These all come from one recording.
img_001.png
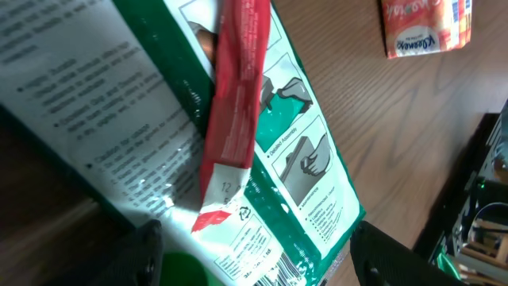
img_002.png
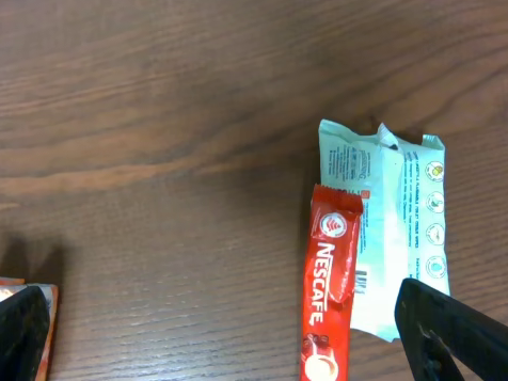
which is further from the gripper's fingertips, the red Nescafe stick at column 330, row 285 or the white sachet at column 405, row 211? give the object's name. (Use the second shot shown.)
white sachet
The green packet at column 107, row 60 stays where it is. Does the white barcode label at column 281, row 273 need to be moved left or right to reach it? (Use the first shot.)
left
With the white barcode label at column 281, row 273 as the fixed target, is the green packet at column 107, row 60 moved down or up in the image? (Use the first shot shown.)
down
